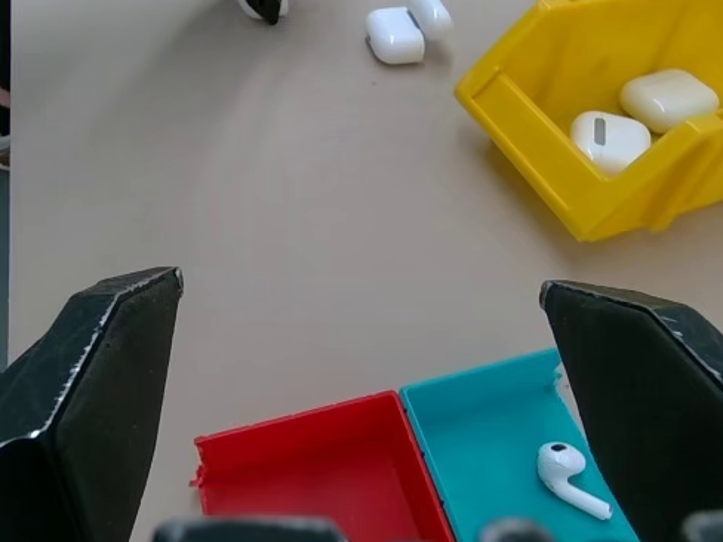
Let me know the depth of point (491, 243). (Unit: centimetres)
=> Somewhere near 28.3 cm.
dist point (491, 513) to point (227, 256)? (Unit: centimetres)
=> Around 15.1 cm.
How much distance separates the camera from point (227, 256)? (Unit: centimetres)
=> Around 26.6 cm.
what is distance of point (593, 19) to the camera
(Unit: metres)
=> That's 0.308 m.
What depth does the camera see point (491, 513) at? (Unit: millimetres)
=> That's 210 mm.
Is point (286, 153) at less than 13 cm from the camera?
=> No.
